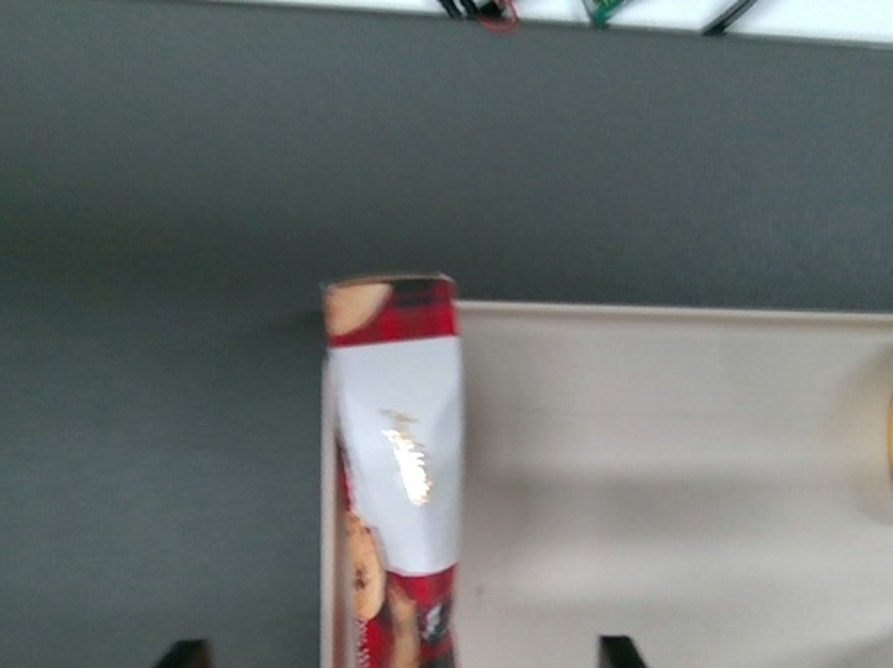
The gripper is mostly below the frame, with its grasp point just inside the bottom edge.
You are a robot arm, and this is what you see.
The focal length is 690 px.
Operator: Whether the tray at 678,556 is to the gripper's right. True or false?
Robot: true
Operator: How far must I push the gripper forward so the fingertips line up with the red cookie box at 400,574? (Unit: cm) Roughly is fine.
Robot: That'd be 4 centimetres.
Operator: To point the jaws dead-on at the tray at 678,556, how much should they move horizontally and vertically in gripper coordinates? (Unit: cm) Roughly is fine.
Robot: It's 12 centimetres to the right and 4 centimetres down in the gripper's frame.
